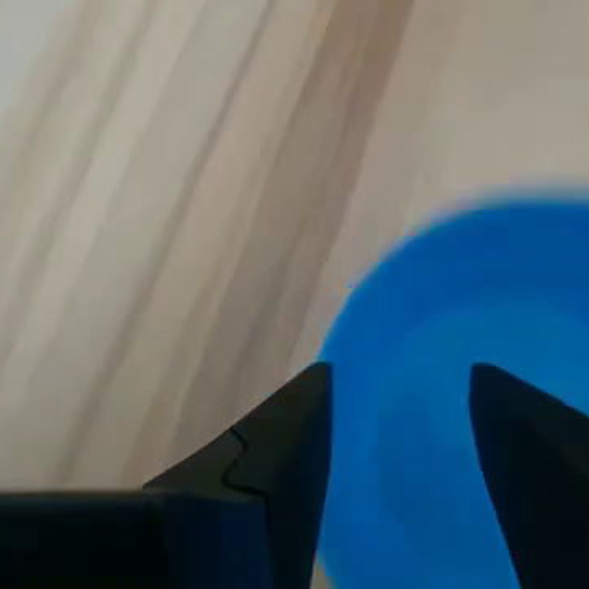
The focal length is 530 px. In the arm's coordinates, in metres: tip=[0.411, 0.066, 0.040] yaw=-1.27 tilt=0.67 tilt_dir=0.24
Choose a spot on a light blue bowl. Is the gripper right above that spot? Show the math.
Light blue bowl: pixel (550, 287)
Spot straight below the gripper: (383, 416)
Error right in the picture ≈ 0.050 m
Error up in the picture ≈ 0.038 m
Picture right, in the arm's axes = (cos(yaw), sin(yaw)) = (cos(-1.27), sin(-1.27)) = (0.296, -0.955)
Picture up, in the arm's axes = (-sin(yaw), cos(yaw)) = (0.955, 0.296)
Move = error right × picture right + error up × picture up = 0.050 × (0.296, -0.955) + 0.038 × (0.955, 0.296) = (0.051, -0.037) m
Goal = tip + move = (0.411, 0.066) + (0.051, -0.037) = (0.462, 0.029) m
Length of the move = √(0.051² + (-0.037)²) = 0.063 m
Lined up (within 0.02 m)? 0.063 ≥ 0.02, so no
